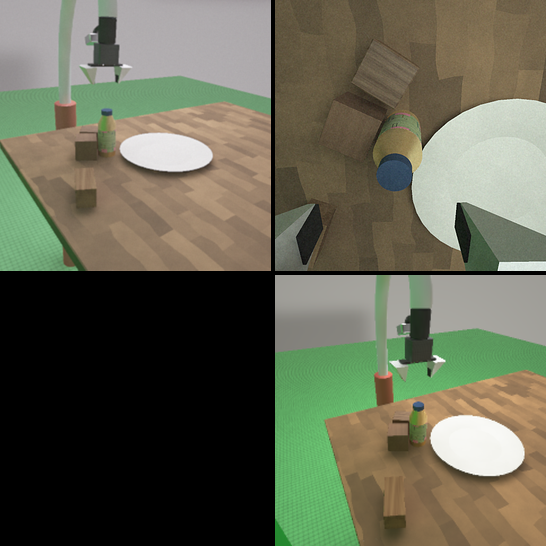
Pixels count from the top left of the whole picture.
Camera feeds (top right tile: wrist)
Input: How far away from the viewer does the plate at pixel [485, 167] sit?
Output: around 12.6 in
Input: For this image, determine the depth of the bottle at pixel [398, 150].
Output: around 7.7 in
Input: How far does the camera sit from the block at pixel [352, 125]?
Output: around 9.7 in
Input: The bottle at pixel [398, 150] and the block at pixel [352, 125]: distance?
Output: around 3.1 in
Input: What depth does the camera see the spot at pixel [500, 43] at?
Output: around 10.5 in
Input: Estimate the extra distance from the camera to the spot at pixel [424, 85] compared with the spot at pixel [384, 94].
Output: around 1.9 in
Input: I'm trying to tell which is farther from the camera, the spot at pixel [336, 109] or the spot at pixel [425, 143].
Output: the spot at pixel [425, 143]
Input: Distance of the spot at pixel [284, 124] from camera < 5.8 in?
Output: nope
